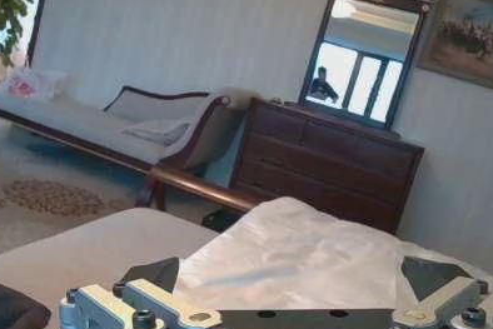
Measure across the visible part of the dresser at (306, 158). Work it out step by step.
Actual span ~ 148.9 cm
Edges: (242, 141), (410, 187)
Apparent span = sqrt((410 - 242)**2 + (187 - 141)**2) = 174 px
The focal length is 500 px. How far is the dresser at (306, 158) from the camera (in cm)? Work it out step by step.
Depth = focal length * actual span / apparent span = 500 * 148.9 / 174 = 427.9 cm
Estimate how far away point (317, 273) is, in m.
1.308
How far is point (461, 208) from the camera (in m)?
4.688
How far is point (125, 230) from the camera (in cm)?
194.5
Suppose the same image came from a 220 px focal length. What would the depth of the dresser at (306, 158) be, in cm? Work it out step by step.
Depth = focal length * actual span / apparent span = 220 * 148.9 / 174 = 188.3 cm
